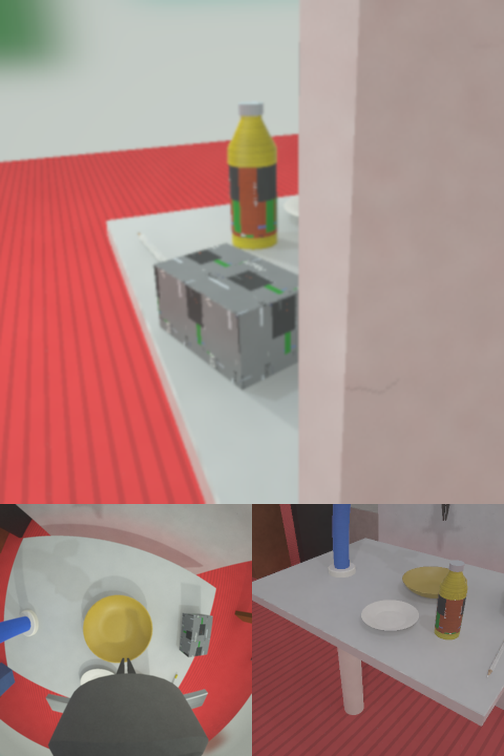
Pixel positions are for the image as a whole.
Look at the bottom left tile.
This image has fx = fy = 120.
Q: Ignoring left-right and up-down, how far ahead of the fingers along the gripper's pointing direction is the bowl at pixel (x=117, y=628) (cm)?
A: around 19.6cm
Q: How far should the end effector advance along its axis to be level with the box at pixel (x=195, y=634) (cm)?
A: around 14.8cm
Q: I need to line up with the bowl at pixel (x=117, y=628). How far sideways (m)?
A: left: 0.020m
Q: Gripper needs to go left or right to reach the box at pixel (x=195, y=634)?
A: right
